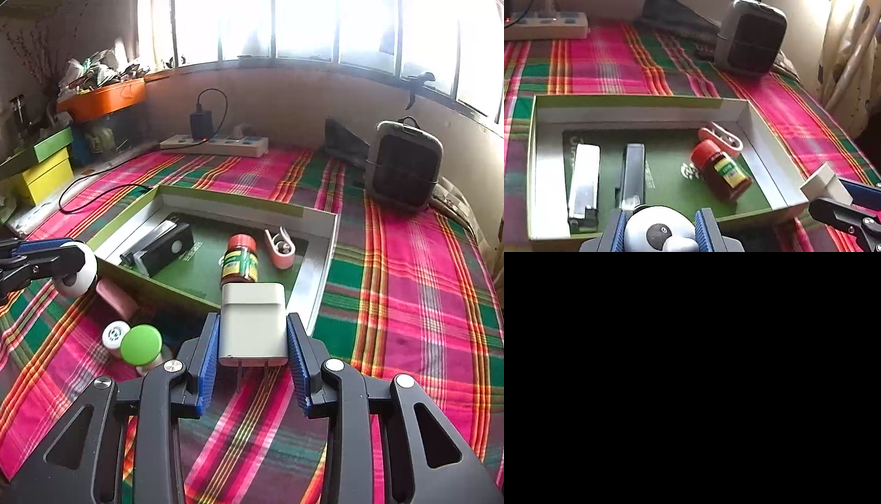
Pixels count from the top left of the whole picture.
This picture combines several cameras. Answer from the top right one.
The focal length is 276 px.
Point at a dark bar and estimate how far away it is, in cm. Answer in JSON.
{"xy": [633, 174], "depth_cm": 20.7}
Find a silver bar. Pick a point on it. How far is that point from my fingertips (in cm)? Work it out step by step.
Where the fingertips would meet: pixel (657, 217), depth: about 13.1 cm
Silver bar: pixel (584, 183), depth: about 21.0 cm
Forward = object depth - fingertip depth = 21.0 - 13.1 = 7.9 cm
Right of the fingertips: about -5.8 cm
Down from the fingertips: about -0.5 cm
Total distance = sqrt(forward^2 + right^2 + down^2) = sqrt(7.9^2 + (-5.8)^2 + (-0.5)^2) = 9.8 cm
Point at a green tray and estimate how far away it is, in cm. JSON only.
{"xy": [552, 239], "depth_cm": 14.5}
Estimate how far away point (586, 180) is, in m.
0.212
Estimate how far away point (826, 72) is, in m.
0.568
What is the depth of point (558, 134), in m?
0.253
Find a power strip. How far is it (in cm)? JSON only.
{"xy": [518, 29], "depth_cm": 37.4}
